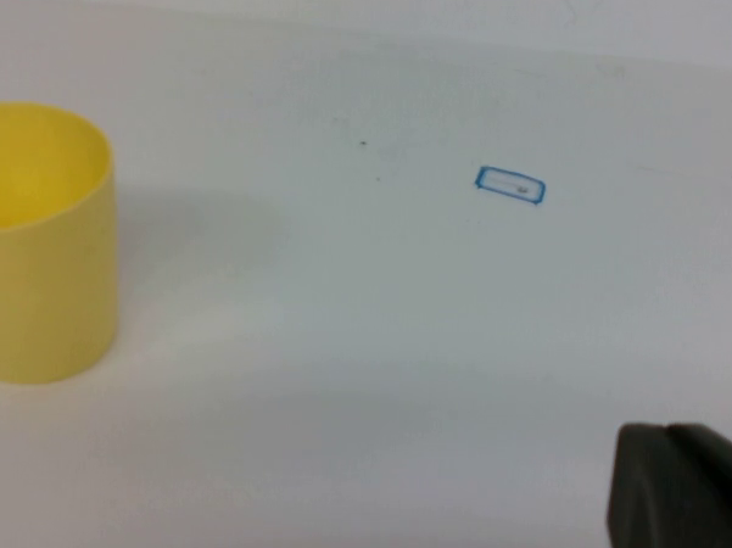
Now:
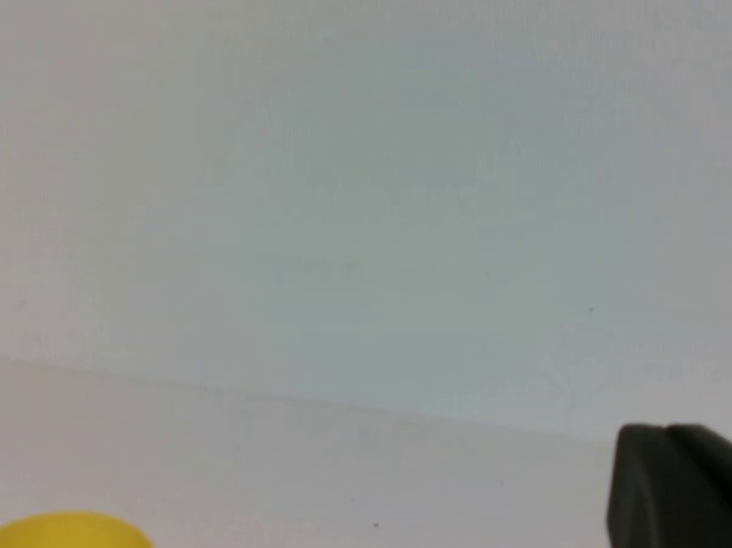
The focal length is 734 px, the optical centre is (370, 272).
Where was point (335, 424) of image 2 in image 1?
[326, 55]
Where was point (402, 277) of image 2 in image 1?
out of view
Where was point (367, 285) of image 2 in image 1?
out of view
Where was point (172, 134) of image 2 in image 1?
out of view
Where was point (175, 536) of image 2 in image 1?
[160, 163]
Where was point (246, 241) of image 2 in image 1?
out of view
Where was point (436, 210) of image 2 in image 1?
out of view
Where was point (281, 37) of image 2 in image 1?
out of view
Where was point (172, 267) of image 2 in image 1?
out of view
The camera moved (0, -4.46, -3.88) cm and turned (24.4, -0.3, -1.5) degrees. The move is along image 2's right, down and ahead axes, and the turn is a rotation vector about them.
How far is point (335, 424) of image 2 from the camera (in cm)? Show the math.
Match in image 1: (326, 55)
Lens distortion: small
With the camera's turn undone = (326, 55) rotated by (-24.4, 0.3, 1.5) degrees = (333, 373)
Disparity in y = 373 - 424 = -51 px
Pixels from centre = 373 - 272 = 101 px
Depth = (focal length * move down - pixels from centre * move ahead) / disparity = (734 * (-4.46) - 101 * (-3.88)) / (-51) = (-3273.64 - (-391.88)) / (-51) = -2881.76 / (-51) = 56.5 cm
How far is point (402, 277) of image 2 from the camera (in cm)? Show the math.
Match in image 1: out of view, so can't triangulate
Estimated depth ~ 56.7 cm
